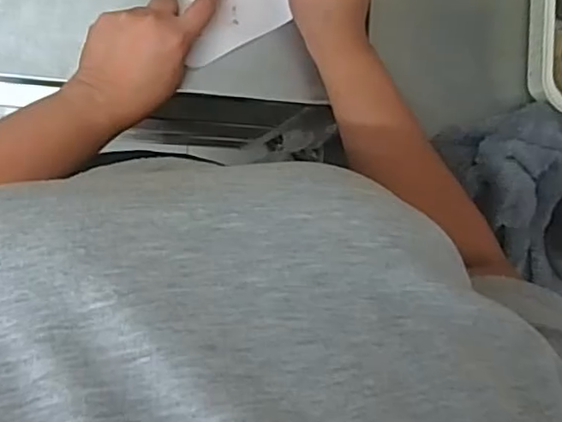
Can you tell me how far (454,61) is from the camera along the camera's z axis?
1.795 ft

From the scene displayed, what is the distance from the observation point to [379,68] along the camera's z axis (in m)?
0.455

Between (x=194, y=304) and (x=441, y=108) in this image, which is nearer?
(x=194, y=304)

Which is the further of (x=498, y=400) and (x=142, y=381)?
(x=498, y=400)

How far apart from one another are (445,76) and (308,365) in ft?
1.339

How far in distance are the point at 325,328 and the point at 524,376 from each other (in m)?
0.080

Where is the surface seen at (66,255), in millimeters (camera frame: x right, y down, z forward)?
(-74, 15, 201)

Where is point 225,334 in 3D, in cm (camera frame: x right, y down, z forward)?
(-1.9, 4.1, 20.3)

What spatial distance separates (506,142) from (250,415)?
1.236 feet

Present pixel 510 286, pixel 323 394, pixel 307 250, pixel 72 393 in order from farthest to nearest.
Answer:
pixel 510 286 → pixel 307 250 → pixel 323 394 → pixel 72 393

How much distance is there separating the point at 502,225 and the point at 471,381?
0.923 feet

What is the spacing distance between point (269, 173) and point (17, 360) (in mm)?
129

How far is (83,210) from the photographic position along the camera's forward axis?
0.711 feet

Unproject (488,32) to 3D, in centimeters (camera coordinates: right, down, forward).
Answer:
(19.6, -17.0, 54.8)

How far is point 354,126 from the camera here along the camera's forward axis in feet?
1.512

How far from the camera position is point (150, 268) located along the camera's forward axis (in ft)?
0.683

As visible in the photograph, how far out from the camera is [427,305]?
0.795 ft

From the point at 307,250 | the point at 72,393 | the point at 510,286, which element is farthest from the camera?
the point at 510,286

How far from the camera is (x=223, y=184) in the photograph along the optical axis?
249mm

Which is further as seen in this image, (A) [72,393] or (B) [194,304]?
(B) [194,304]

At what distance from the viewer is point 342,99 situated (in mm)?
459

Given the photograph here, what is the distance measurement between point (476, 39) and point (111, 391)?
490 millimetres

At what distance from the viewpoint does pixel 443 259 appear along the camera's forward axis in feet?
0.884
